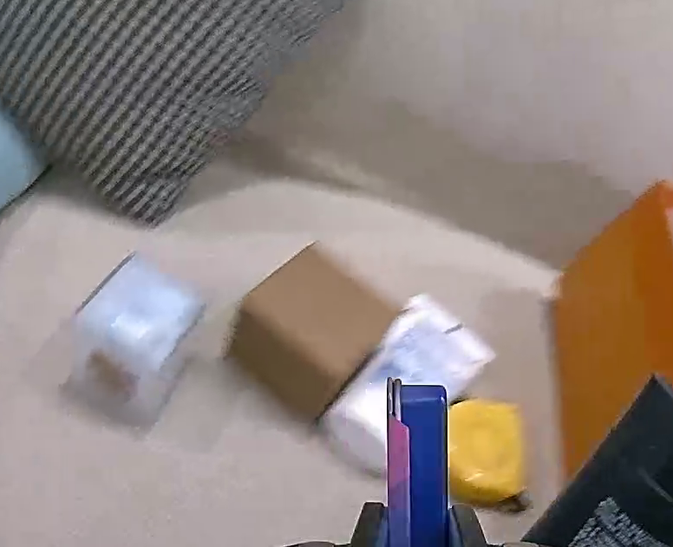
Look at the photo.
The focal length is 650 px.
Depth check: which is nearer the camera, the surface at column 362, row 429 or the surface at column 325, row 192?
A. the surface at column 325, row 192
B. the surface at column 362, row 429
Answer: B
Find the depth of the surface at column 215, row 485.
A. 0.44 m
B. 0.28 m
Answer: B
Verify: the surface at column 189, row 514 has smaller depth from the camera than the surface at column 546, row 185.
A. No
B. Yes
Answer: B
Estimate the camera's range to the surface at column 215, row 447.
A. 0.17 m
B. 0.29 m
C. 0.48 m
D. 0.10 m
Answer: B
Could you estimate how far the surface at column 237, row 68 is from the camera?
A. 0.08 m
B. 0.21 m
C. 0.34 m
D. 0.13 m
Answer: C
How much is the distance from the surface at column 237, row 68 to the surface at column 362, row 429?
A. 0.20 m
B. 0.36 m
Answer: A
